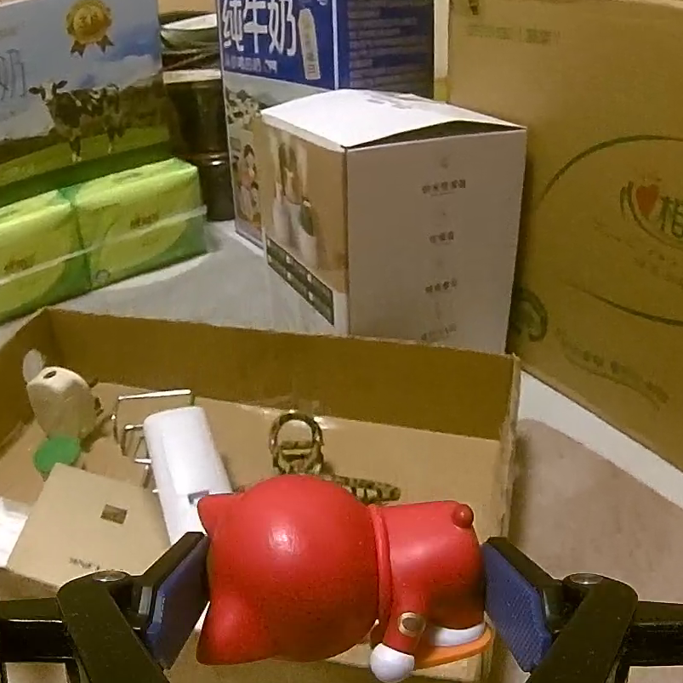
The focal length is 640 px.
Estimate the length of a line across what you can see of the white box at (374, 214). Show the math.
Real span ≈ 17.2 cm
Endpoints: (262, 201), (517, 231)
Span in pixels = √((517 − 262)² + (231 − 201)²) = 257 px
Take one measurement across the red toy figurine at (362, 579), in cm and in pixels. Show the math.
Real span ≈ 5.6 cm
Endpoints: (208, 564), (482, 592)
Span in pixels = √((482 − 208)² + (592 − 564)²) = 275 px
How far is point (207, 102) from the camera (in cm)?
63.5
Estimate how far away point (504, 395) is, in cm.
37.3
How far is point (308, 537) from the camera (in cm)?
11.7
